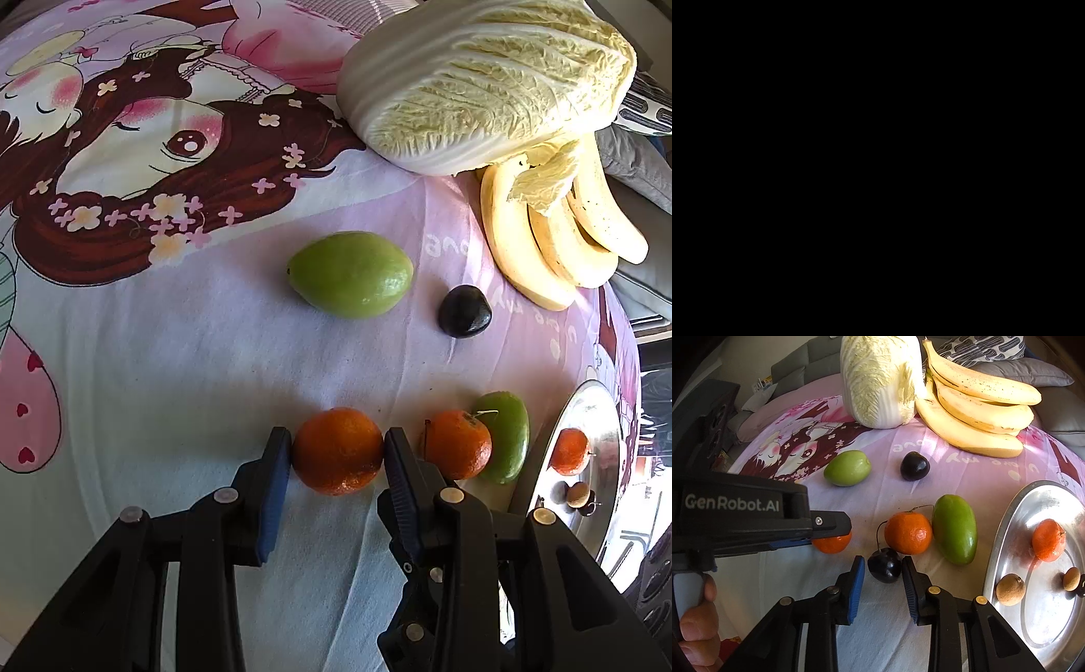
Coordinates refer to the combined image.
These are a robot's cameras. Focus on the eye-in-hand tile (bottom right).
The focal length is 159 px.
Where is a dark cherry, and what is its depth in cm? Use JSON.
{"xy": [885, 565], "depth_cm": 11.0}
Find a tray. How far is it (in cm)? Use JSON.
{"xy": [1004, 522], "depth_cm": 9.2}
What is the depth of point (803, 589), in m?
0.126
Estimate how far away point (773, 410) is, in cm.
67.7
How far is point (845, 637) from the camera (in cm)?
10.1
